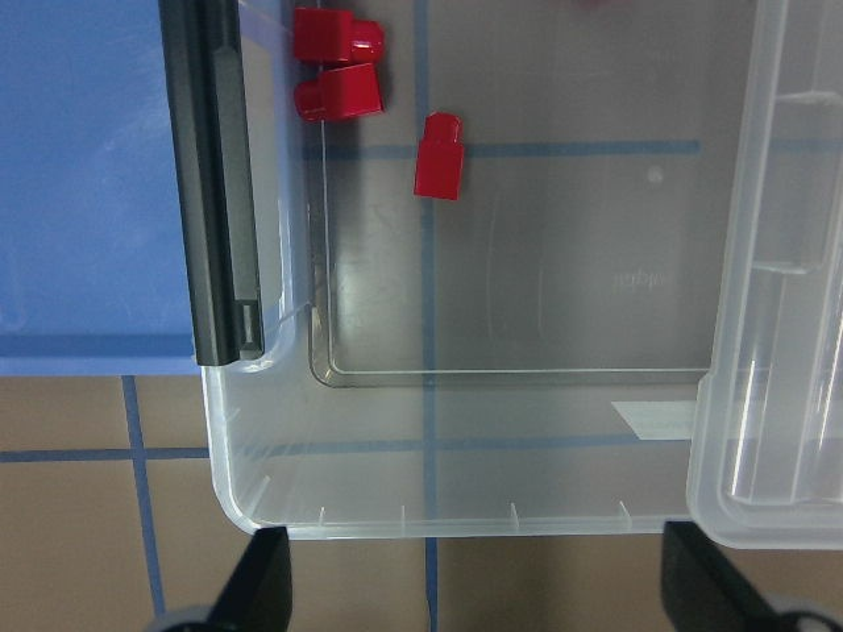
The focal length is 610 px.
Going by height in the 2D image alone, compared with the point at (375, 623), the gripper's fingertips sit higher.
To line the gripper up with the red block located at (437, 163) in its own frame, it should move 0.6 centimetres to the left and 13.3 centimetres up.
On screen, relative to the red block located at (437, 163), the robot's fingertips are lower.
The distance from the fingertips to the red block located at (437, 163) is 30.4 centimetres.
